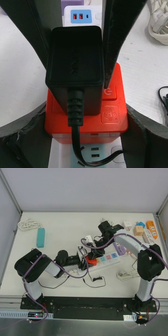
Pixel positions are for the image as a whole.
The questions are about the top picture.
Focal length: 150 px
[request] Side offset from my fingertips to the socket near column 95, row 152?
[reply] Right 0.9 centimeters
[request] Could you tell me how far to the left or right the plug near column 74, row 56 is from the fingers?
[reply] Left 0.6 centimeters
